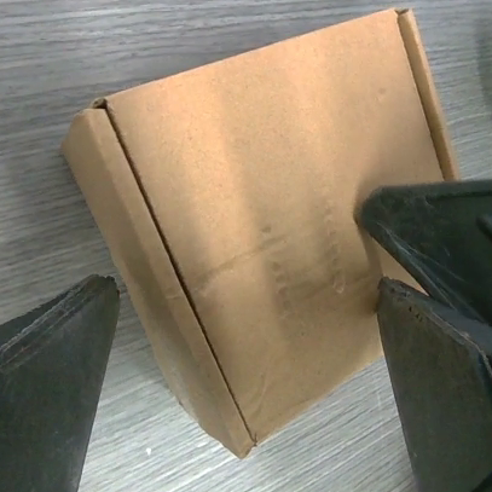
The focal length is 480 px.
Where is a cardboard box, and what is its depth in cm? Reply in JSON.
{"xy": [225, 174], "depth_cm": 12.2}
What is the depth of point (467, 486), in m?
0.089
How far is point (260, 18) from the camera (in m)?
0.195
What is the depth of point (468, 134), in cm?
25.4
